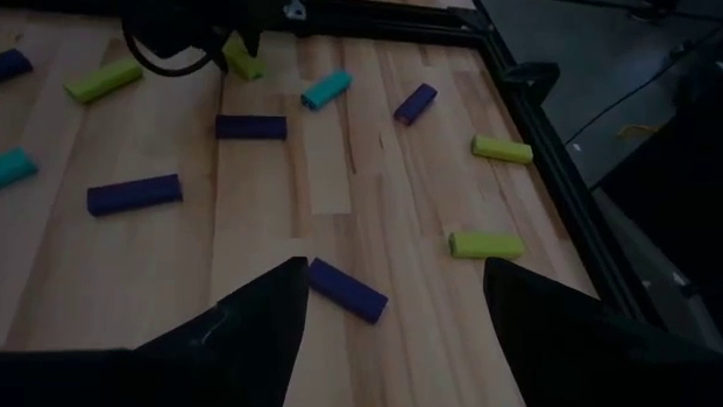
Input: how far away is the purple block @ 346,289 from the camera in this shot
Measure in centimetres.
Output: Approximately 33.1 cm.
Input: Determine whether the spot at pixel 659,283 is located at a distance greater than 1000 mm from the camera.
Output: Yes.
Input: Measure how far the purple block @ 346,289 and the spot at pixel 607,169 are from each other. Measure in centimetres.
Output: Approximately 191.4 cm.
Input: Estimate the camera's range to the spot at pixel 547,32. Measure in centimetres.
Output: Approximately 247.3 cm.
